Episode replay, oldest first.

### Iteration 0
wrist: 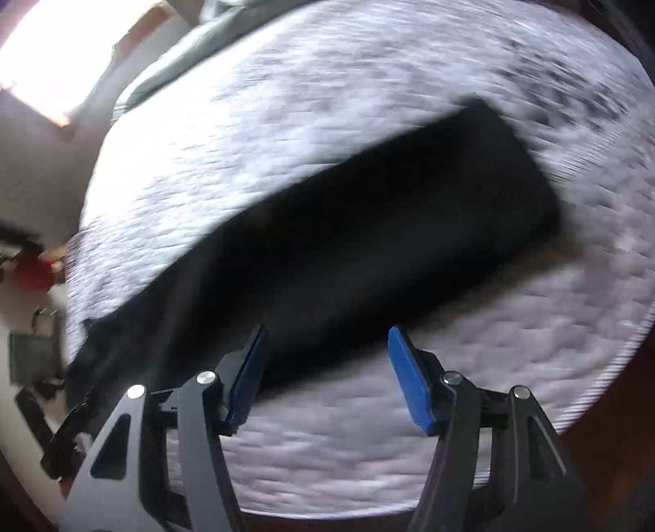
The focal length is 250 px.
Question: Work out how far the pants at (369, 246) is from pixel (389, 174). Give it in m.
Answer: about 0.055 m

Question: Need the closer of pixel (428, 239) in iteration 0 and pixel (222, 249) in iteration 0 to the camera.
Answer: pixel (428, 239) in iteration 0


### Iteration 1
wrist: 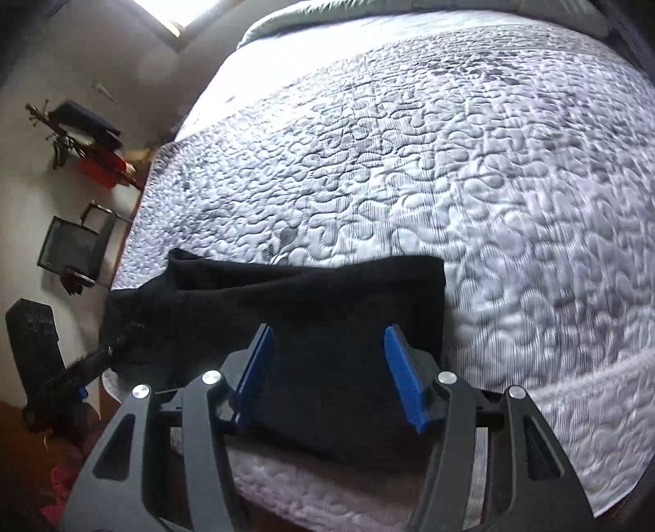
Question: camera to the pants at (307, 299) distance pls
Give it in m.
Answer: about 0.202 m

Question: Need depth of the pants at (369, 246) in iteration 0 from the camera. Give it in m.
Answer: about 0.162 m

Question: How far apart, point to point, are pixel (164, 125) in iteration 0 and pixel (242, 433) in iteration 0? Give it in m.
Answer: about 0.669 m

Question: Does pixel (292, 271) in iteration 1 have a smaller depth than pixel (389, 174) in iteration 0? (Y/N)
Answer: N

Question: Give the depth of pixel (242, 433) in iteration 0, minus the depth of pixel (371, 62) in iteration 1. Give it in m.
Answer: -0.206 m

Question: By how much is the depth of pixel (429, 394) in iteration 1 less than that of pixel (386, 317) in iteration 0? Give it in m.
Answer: 0.083 m

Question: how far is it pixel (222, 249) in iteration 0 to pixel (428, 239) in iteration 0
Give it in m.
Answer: about 0.160 m

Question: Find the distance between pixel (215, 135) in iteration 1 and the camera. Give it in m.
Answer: about 0.546 m

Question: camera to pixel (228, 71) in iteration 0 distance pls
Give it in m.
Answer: about 0.385 m

